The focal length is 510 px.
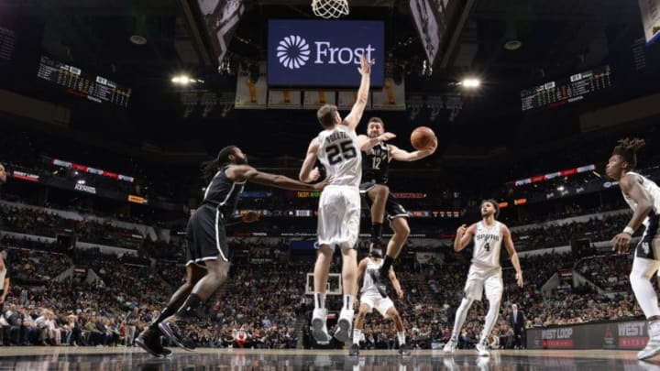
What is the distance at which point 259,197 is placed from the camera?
43.9m

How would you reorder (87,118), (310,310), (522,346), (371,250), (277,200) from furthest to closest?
(277,200) > (87,118) > (310,310) > (522,346) > (371,250)

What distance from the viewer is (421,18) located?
41.5 feet

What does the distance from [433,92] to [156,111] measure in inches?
730

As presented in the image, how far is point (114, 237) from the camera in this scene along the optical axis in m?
37.4

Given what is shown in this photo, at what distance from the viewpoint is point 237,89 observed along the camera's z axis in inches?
752

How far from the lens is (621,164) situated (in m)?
5.96

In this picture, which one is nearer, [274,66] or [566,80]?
[274,66]

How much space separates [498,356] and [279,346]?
54.8 ft

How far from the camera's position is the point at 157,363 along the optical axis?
4801 millimetres

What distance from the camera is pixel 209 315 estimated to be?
27.8m

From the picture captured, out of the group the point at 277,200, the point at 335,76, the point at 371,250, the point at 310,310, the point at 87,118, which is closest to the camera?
the point at 371,250

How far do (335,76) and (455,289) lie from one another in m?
24.2

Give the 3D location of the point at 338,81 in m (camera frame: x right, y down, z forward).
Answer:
(0.23, -2.72, 13.26)

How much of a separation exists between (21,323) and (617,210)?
33.9 meters

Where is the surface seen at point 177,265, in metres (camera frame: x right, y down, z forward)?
(-11.51, 6.01, 38.47)

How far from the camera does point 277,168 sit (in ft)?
138

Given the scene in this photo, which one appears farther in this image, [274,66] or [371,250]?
[274,66]

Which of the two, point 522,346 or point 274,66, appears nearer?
point 274,66

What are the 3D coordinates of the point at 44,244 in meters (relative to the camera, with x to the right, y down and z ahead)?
(-17.82, 3.66, 31.83)

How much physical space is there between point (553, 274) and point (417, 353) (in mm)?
24735

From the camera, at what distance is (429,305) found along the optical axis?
100 ft

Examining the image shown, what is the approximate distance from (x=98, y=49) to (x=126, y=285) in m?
14.7
